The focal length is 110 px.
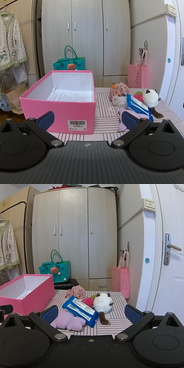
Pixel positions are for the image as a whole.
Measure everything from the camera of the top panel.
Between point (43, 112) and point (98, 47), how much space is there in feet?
3.472

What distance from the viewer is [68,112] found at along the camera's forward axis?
0.810ft

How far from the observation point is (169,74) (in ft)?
2.080

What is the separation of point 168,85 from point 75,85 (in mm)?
699

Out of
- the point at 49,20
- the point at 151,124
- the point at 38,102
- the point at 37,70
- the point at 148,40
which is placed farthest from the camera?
the point at 37,70

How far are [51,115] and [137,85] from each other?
961 millimetres

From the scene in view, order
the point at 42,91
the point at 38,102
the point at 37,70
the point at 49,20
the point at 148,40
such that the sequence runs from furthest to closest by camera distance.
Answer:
the point at 37,70 → the point at 49,20 → the point at 148,40 → the point at 42,91 → the point at 38,102

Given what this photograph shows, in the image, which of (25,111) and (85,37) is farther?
(85,37)

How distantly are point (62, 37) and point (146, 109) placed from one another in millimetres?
1077

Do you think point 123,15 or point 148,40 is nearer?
point 148,40

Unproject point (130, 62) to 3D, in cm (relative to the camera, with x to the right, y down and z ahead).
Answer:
(49.9, -37.2, 124.5)

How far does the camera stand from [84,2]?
86.9 centimetres

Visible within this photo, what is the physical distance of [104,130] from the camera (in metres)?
0.305

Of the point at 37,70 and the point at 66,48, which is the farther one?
the point at 37,70

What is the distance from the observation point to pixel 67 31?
100.3cm

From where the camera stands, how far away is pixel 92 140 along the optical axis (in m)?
0.267

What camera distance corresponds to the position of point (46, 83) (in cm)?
43.6

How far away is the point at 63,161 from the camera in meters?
0.045

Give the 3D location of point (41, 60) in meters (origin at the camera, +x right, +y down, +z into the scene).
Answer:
(-0.613, -0.382, 1.152)

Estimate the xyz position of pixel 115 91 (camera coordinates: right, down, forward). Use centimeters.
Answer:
(10.6, -0.1, 46.1)

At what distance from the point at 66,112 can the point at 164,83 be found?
760 mm

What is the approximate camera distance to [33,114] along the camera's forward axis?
0.831ft

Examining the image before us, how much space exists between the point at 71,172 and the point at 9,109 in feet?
4.844
